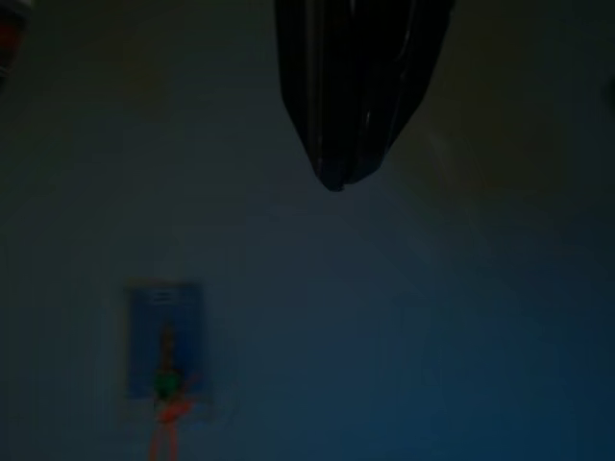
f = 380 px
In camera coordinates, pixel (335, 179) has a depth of 0.095 m.
